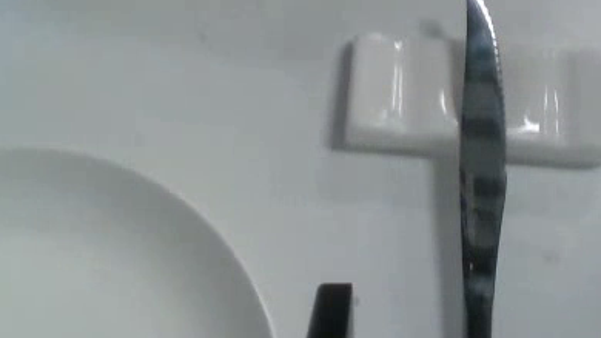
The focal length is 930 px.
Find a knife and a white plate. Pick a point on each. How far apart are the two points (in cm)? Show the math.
Knife: at (483, 104), depth ≈ 33.0 cm
White plate: at (120, 290), depth ≈ 32.2 cm
Gap in the image plane ≈ 14.1 cm
Depth gap = 33.0 - 32.2 = 0.8 cm
Distance = √(gap in the image plane² + depth gap²) = √(14.1² + 0.8²) = 14.1 cm
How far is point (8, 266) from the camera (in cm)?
32.0
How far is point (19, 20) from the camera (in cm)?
34.4
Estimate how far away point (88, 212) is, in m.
0.320
